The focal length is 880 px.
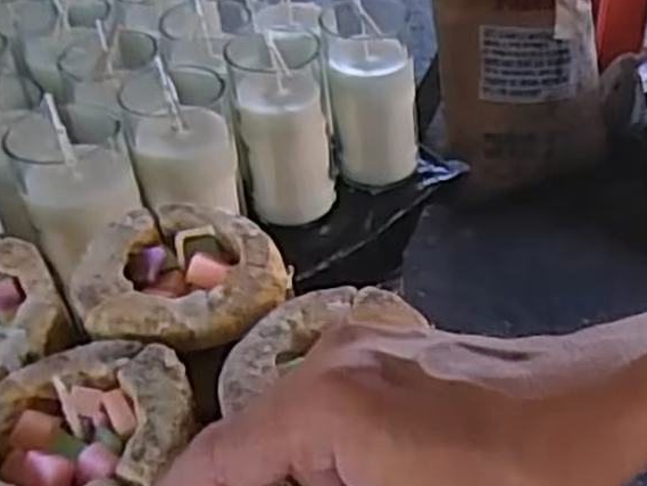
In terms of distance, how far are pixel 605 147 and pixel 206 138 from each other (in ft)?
4.356

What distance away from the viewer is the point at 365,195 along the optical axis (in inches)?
27.66

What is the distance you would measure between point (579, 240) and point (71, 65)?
1.170m

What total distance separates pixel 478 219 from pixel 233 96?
1088 millimetres

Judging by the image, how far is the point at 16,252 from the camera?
432 mm

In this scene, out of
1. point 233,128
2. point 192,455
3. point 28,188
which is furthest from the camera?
point 233,128

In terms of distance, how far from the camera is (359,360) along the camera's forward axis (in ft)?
0.858

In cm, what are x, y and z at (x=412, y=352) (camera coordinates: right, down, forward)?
(2.7, 3.3, 26.7)

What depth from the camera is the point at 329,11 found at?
0.673m

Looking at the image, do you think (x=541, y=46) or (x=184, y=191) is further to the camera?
(x=541, y=46)

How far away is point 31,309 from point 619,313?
131.2cm

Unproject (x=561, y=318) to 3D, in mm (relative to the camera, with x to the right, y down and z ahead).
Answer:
(432, 137, 1558)

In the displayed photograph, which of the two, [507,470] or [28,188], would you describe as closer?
[507,470]

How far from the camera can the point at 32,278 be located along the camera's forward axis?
1.387 ft

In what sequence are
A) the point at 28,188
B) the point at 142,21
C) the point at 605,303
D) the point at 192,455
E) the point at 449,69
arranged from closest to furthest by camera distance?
the point at 192,455, the point at 28,188, the point at 142,21, the point at 605,303, the point at 449,69

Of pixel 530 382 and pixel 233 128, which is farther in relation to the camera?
pixel 233 128

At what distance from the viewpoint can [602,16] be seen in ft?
5.548

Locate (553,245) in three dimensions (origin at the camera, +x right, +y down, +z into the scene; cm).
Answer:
(43.5, 0.4, 162.4)

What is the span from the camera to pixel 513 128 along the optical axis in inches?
67.80

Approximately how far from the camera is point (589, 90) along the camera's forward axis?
1.748 metres

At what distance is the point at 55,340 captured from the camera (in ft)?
1.335

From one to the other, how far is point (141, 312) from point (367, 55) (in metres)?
0.330

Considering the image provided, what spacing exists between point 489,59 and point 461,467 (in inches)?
56.63
